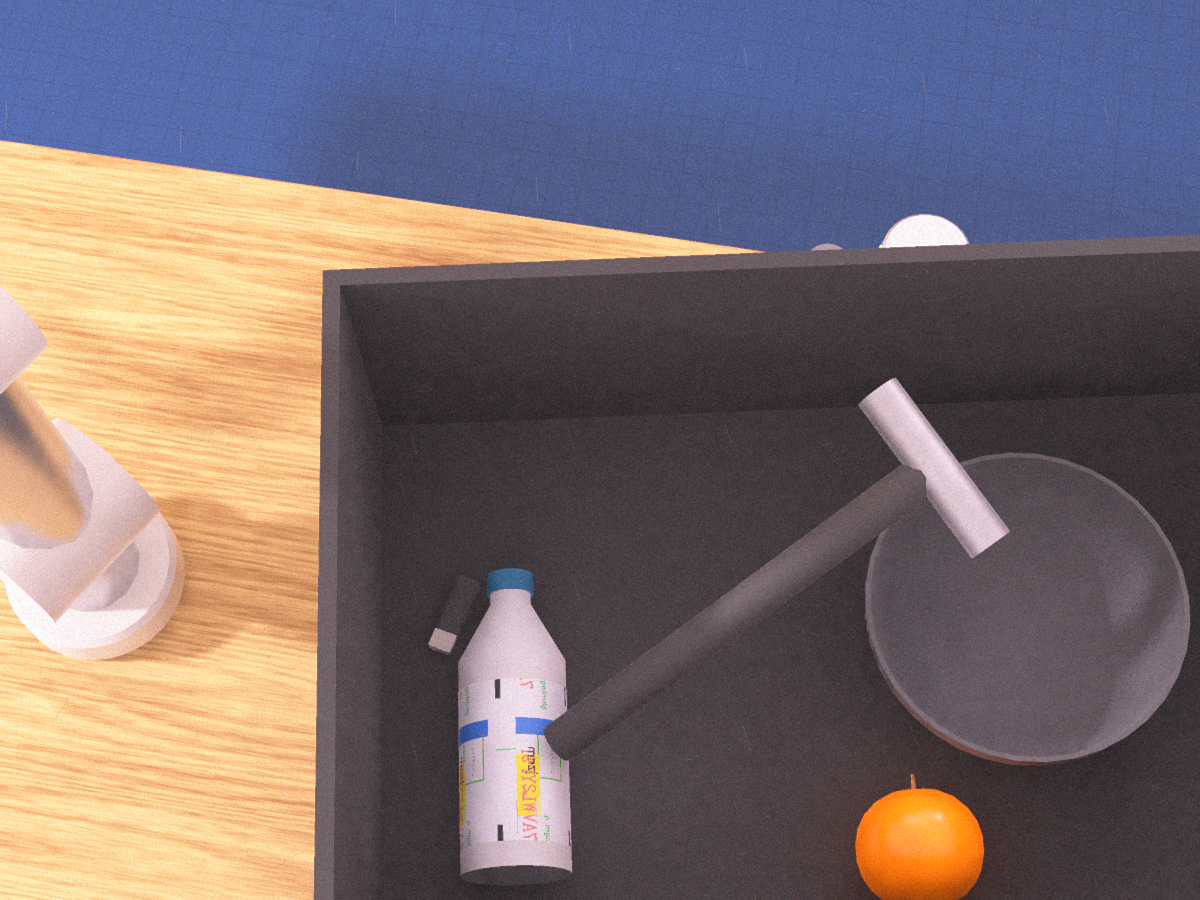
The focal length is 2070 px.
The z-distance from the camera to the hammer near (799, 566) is 121 centimeters.
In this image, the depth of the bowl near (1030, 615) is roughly 135 centimeters.
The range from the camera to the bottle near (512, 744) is 126 centimeters.
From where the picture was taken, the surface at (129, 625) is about 133 centimeters away.
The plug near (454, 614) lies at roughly 135 centimeters from the camera.
